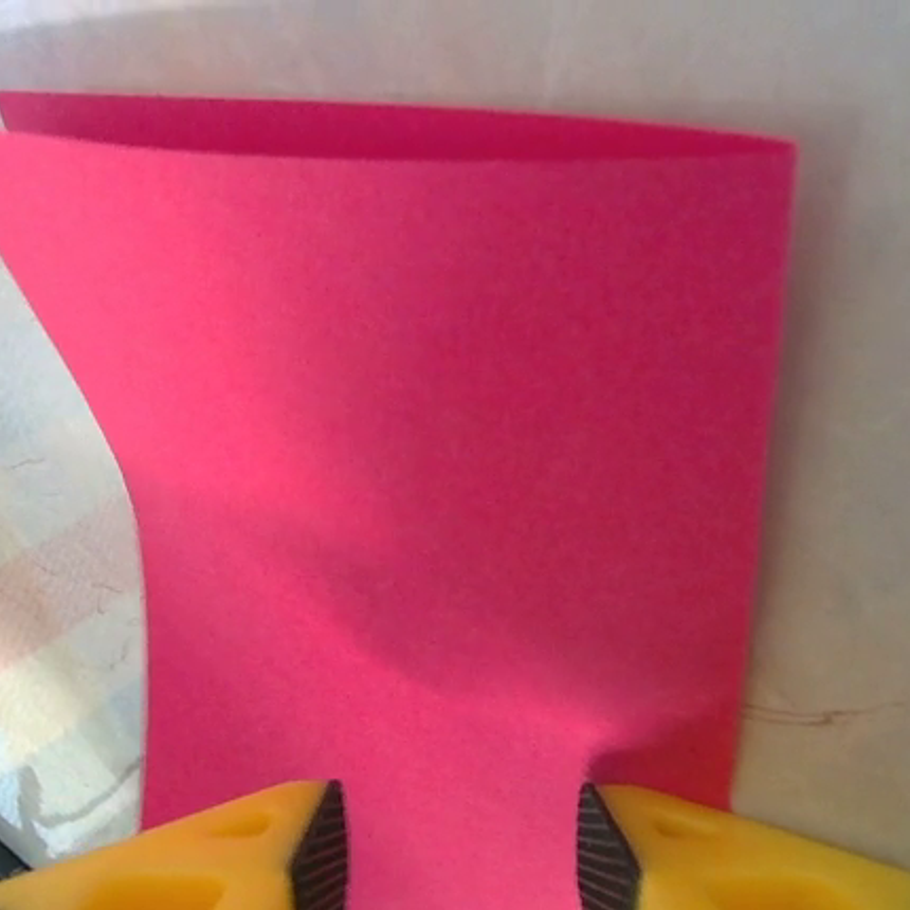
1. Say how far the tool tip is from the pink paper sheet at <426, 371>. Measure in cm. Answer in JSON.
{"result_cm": 5.1}
